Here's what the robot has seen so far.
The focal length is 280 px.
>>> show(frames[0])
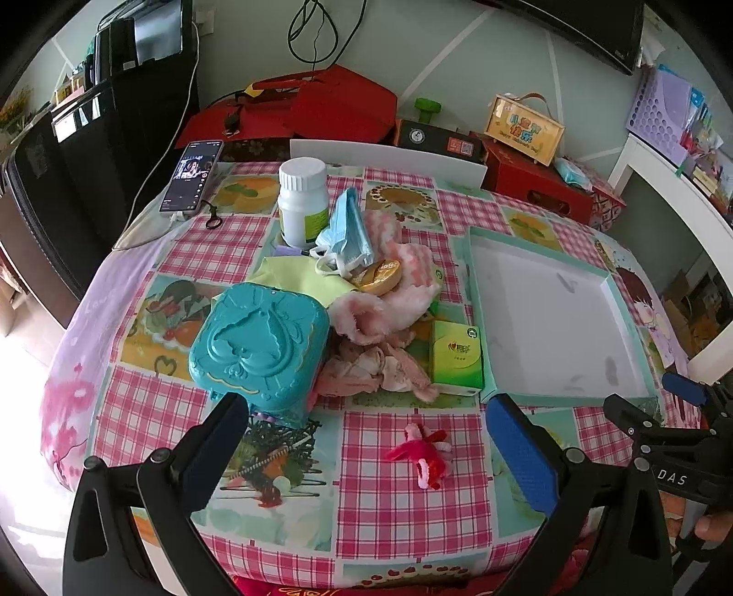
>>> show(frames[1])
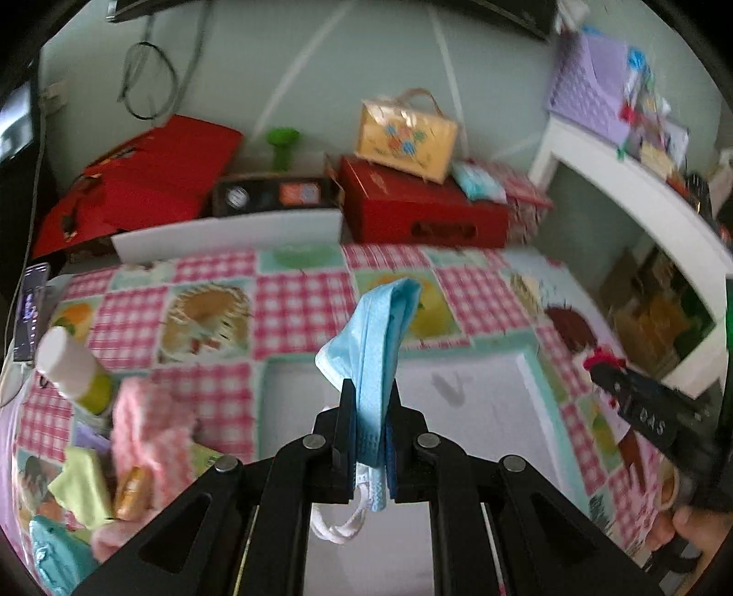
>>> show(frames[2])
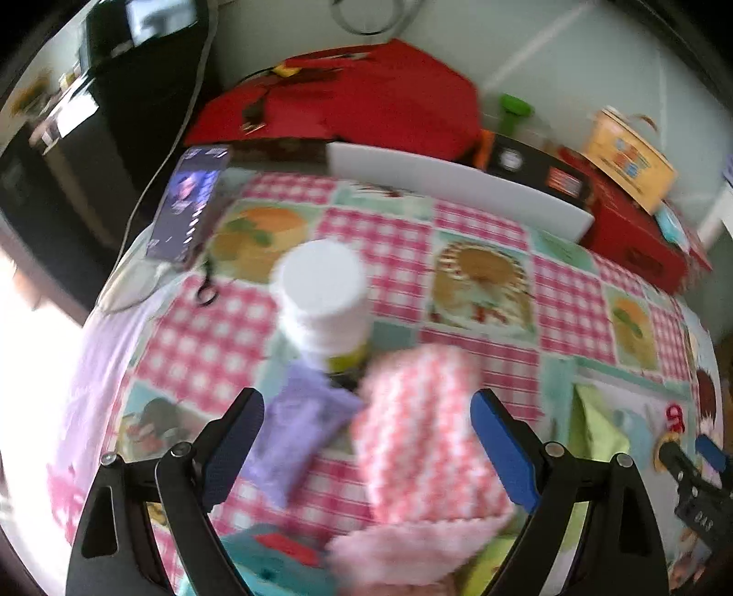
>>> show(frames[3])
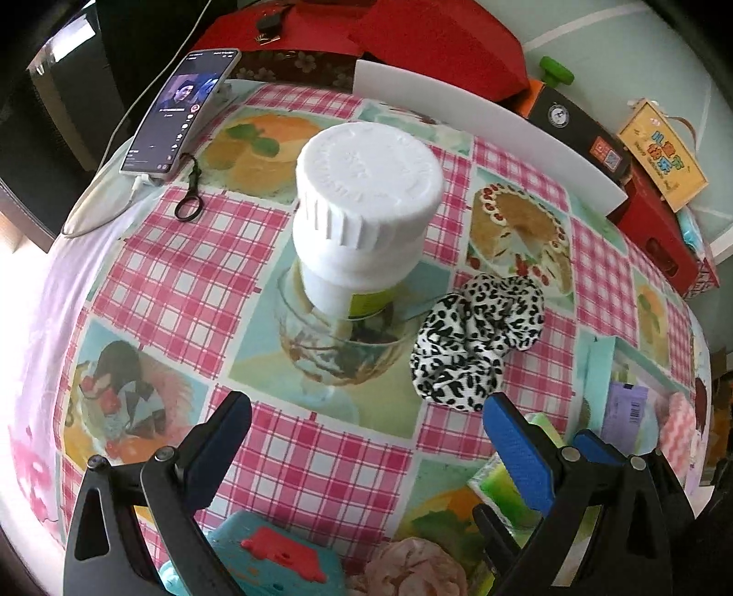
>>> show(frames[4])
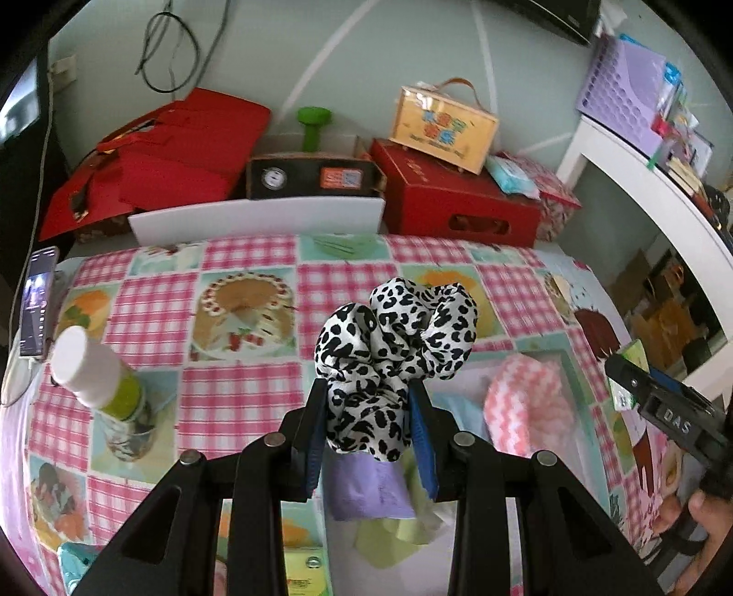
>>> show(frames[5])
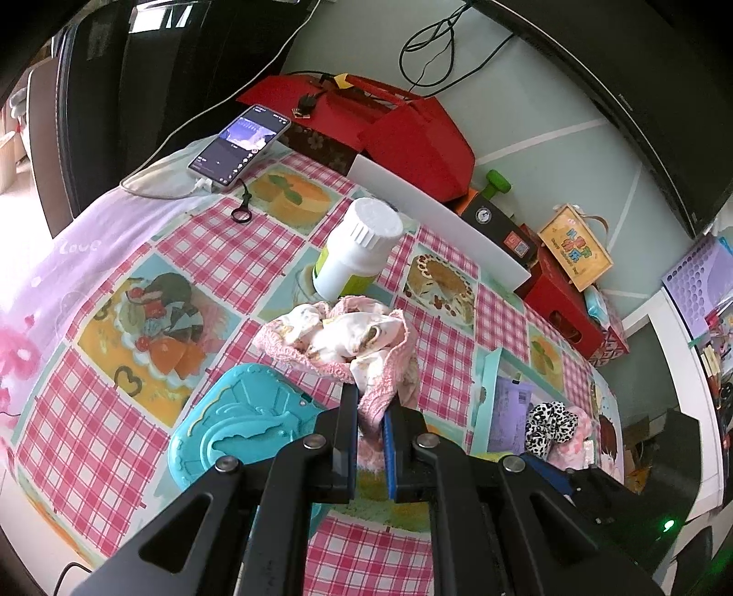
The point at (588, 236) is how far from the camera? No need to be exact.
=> 52 cm.
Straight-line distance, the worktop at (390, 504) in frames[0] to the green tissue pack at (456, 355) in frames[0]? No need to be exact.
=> 13 cm.
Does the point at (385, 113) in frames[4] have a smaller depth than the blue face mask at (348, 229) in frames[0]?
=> No.
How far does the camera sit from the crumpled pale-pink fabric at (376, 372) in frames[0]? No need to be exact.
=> 21 cm.
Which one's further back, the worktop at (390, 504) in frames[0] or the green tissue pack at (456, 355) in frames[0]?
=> The green tissue pack.
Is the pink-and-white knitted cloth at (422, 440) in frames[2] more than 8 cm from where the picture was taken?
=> Yes.
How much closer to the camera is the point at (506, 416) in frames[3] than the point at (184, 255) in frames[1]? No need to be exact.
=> 29 cm.
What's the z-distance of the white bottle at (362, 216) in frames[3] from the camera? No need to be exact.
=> 8 cm.
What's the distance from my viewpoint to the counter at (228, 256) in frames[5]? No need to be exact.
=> 25 cm.
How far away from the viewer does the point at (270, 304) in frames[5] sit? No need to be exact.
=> 25 cm.
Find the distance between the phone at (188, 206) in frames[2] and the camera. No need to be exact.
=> 26 cm.
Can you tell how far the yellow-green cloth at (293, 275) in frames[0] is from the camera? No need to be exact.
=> 26 cm.
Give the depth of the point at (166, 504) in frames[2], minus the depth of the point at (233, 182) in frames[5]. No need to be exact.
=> -26 cm.
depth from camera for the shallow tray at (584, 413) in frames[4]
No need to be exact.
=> 24 cm.
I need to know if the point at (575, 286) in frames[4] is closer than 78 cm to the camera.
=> Yes.
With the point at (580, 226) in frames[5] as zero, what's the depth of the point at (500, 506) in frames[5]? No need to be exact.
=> -48 cm.
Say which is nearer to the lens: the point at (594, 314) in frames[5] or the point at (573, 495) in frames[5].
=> The point at (573, 495) in frames[5].
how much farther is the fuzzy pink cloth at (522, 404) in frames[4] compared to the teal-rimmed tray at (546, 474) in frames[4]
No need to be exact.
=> 14 cm.
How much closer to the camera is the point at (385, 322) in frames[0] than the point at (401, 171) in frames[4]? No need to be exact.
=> 23 cm.
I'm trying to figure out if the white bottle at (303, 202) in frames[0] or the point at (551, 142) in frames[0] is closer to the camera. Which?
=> The white bottle at (303, 202) in frames[0].
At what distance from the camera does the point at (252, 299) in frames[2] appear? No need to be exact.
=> 25 cm.
